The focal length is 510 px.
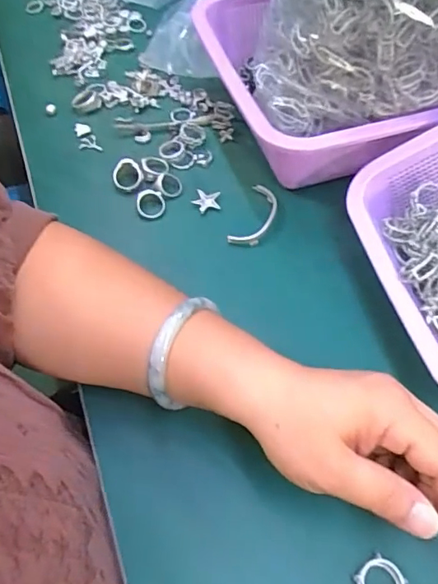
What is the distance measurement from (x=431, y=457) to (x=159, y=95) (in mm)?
402

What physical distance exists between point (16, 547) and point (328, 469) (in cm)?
13.7

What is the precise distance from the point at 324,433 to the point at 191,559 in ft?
0.382

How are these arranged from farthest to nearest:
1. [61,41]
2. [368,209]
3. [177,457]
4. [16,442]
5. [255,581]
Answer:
[61,41] > [368,209] > [177,457] > [255,581] > [16,442]

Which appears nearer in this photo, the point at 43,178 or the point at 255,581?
the point at 255,581

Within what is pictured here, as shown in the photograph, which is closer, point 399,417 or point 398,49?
point 399,417

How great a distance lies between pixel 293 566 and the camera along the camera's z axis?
29.3 centimetres

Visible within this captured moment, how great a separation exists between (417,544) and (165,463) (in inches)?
5.97

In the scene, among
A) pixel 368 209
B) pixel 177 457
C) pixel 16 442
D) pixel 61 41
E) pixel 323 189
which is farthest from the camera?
pixel 61 41

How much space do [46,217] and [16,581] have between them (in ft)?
0.683

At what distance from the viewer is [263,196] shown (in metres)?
0.428

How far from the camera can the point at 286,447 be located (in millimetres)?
254

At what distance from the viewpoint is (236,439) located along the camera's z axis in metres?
0.326

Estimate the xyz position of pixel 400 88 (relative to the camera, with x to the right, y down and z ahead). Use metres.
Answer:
(0.128, -0.144, 0.348)

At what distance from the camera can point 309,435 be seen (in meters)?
0.248

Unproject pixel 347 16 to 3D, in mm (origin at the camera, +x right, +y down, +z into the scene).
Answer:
(83, -178, 317)

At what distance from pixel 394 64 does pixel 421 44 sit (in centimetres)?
2.5

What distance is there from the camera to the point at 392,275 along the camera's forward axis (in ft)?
1.099

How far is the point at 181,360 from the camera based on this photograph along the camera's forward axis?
282mm

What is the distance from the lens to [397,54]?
33.9 centimetres

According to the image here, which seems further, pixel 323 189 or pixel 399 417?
pixel 323 189

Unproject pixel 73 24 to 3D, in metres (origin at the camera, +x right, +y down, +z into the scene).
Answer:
(-0.162, -0.299, 0.556)

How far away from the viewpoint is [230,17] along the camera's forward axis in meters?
0.468
